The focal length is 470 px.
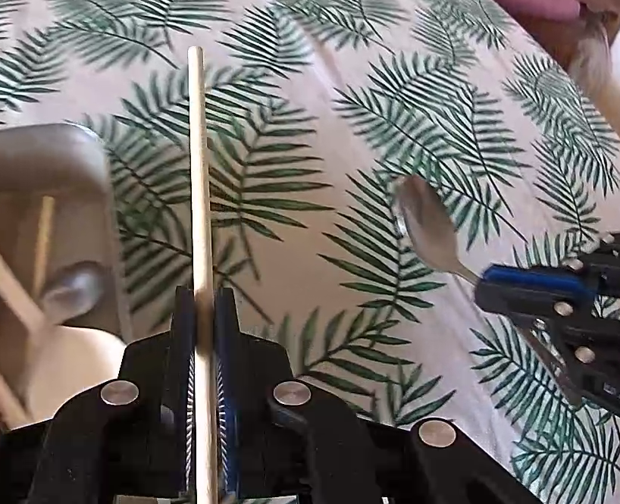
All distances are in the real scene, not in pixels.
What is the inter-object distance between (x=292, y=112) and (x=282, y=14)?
14.0 centimetres

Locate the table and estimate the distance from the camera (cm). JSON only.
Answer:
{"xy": [396, 35], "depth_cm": 43.2}

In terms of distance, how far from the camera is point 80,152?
8.64 inches

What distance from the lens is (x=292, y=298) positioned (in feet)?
0.840

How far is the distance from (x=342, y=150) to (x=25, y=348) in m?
0.238

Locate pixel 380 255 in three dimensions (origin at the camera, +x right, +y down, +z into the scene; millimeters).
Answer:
(43, 2, 286)

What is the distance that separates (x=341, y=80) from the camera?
36.6cm

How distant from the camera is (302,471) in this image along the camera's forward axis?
0.073 metres

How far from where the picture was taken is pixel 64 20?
331 millimetres

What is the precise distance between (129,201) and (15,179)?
0.229 feet

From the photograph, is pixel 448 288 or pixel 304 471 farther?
pixel 448 288

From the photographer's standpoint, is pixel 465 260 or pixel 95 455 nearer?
pixel 95 455

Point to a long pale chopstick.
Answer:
(200, 186)

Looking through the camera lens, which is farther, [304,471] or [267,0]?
[267,0]

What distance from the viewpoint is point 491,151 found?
1.217 feet

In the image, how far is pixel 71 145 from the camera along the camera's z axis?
0.216 m

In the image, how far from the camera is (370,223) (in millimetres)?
297

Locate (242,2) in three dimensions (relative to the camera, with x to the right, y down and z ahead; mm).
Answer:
(-57, -238, 399)

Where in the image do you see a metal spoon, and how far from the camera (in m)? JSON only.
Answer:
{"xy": [73, 289], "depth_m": 0.219}

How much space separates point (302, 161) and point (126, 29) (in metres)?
0.197
